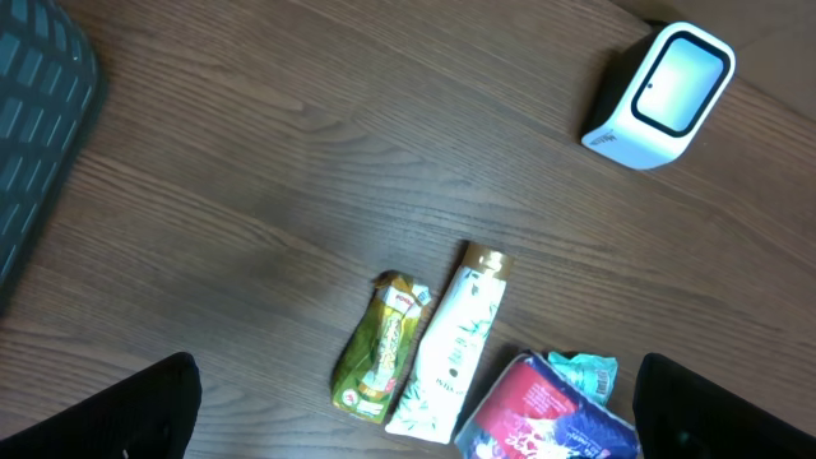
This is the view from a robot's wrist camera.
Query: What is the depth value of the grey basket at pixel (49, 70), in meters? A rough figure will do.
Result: approx. 0.29 meters
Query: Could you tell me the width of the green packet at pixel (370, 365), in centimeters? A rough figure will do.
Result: approx. 6 centimeters
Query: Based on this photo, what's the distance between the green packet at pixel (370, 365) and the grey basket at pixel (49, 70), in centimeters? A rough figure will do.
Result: approx. 33 centimeters
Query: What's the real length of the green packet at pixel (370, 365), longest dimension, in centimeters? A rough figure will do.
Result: approx. 14 centimeters
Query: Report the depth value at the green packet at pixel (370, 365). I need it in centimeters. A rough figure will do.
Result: approx. 38 centimeters
